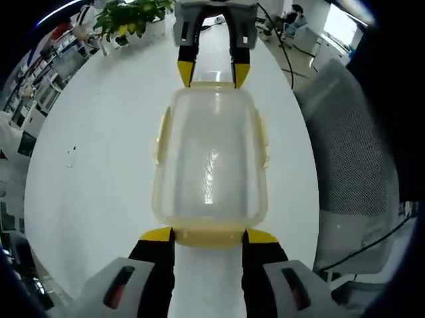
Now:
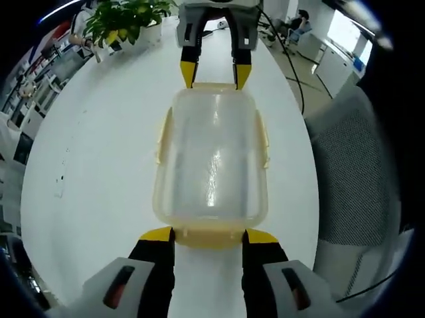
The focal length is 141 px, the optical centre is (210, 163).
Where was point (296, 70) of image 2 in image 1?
[291, 62]
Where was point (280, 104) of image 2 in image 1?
[270, 80]
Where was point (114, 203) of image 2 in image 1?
[128, 159]
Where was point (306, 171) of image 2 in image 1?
[297, 128]
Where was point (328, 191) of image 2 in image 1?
[320, 148]
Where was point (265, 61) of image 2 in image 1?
[258, 50]
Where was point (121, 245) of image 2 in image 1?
[132, 197]
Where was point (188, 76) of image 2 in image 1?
moved
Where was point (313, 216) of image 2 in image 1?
[309, 166]
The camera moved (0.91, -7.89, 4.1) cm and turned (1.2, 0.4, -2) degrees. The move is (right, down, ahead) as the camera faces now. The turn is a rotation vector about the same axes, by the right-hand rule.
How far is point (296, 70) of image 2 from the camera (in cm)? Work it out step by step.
Same point in image 1: (291, 62)
Lens distortion: too large to triangulate
Depth by eye ≈ 173.2 cm
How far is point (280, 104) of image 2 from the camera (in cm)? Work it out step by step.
Same point in image 1: (270, 80)
Lens distortion: too large to triangulate
Depth by eye ≈ 27.8 cm
